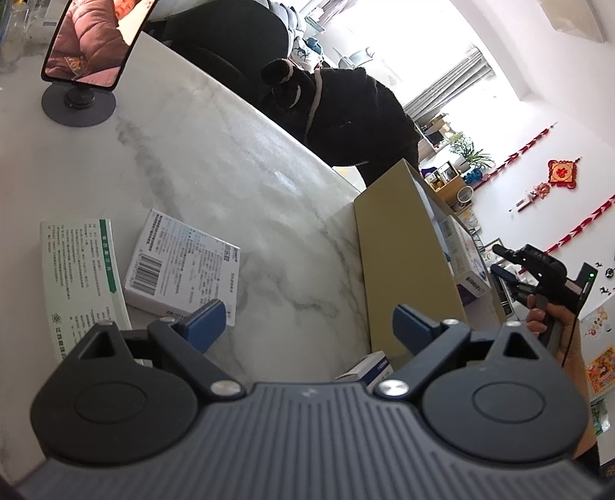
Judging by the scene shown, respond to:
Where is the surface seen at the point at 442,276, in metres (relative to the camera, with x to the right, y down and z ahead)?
(0.134, 0.040, 0.262)

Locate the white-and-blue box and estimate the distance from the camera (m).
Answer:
(468, 269), 0.397 m

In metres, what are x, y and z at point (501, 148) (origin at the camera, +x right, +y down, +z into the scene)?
(2.451, -1.126, 2.916)

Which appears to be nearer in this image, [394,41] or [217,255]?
[217,255]

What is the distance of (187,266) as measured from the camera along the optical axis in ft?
0.59

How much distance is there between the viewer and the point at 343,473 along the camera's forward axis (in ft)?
0.12

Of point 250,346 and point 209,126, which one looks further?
point 209,126

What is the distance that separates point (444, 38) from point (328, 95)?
4298 millimetres

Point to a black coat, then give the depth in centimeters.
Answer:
(346, 115), 88.9 centimeters

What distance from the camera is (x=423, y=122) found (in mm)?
4477

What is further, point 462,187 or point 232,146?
point 462,187

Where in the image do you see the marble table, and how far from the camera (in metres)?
(230, 162), 0.311 metres

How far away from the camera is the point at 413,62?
379.5 centimetres

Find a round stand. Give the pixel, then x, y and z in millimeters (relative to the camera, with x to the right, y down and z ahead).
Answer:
[78, 113], at (-216, -116, 183)

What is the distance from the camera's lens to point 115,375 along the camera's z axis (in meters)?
0.06

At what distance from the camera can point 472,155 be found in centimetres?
307.7

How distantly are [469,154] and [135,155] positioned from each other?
3.74 m

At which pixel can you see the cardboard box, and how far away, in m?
[404, 250], 0.326 m

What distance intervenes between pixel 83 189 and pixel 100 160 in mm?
36

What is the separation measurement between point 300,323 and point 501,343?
19.7cm

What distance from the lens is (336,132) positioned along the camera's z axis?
0.91 m

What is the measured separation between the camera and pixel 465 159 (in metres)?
3.14

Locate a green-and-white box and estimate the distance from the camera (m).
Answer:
[77, 269], 0.121 m
